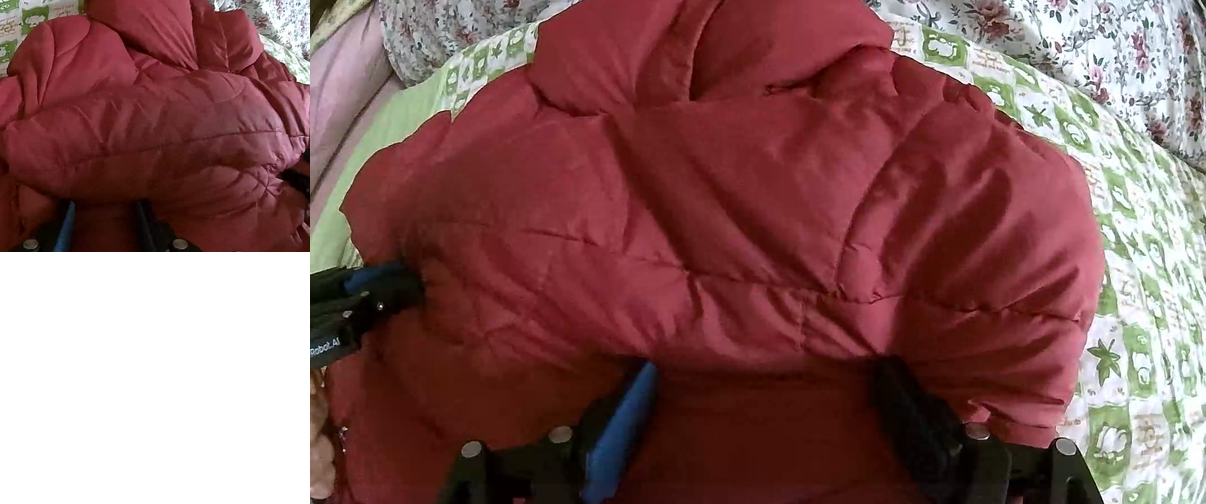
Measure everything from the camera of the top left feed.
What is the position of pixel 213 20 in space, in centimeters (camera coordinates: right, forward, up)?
(8.3, 23.8, 13.8)

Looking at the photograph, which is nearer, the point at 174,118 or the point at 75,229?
the point at 75,229

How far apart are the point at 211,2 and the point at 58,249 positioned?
1.359 feet

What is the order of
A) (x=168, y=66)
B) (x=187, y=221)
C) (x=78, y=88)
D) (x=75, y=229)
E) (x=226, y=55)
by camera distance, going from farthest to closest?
(x=226, y=55) → (x=168, y=66) → (x=78, y=88) → (x=187, y=221) → (x=75, y=229)

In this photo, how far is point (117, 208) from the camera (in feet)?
0.339

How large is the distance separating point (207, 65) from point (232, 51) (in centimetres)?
4.8

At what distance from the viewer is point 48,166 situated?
0.301 feet

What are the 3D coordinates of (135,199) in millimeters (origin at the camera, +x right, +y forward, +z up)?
(-9, 106, -39)

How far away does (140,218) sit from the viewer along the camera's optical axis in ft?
0.307

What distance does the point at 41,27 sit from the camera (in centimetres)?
15.4

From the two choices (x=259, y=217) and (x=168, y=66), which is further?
(x=168, y=66)

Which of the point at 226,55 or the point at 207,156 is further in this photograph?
the point at 226,55

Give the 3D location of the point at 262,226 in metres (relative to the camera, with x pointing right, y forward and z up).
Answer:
(0.080, 0.118, -0.065)

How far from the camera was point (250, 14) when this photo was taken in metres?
0.364

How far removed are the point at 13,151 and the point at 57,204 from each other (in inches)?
1.43

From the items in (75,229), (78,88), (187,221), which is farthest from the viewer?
(78,88)

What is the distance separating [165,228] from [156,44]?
0.564 ft

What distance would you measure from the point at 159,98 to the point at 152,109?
10mm

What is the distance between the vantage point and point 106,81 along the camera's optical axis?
150 millimetres

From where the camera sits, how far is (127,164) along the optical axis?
104mm

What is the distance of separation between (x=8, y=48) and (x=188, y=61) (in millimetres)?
214

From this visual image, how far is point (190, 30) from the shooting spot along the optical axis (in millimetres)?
224

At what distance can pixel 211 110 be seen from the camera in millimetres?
127
